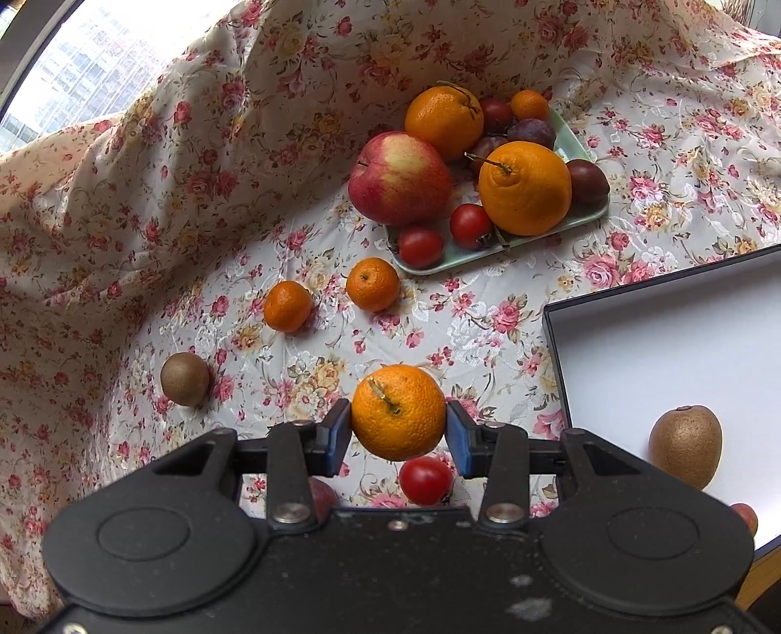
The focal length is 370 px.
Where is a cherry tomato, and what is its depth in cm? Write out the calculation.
Location: (470, 223)
Edge pixels: (458, 206), (483, 248)
Size in pixels = sqrt((483 - 458)^2 + (248 - 206)^2) = 49 px
True size: about 3.6 cm
Distance from the camera = focal length * true size / size in pixels = 370 * 3.6 / 49 = 27.2 cm
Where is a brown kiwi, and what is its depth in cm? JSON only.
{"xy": [185, 373], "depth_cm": 29.6}
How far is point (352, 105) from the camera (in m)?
0.276
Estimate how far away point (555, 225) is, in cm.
23.6
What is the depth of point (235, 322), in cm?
33.4
